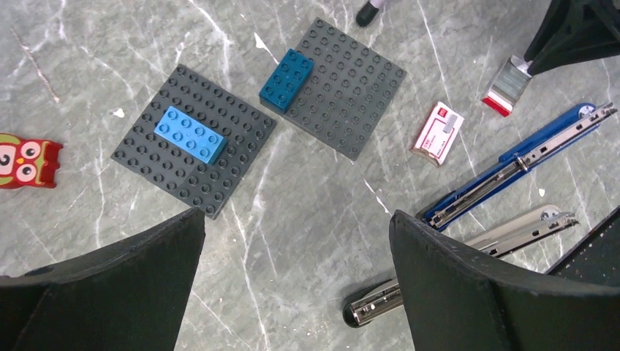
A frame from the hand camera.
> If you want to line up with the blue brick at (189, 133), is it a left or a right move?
left
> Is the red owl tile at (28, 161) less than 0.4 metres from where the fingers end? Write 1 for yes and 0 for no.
1
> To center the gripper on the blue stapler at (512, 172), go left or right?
right
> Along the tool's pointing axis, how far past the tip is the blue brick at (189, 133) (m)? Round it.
0.15 metres
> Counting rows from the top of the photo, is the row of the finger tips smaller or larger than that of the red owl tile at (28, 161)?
larger
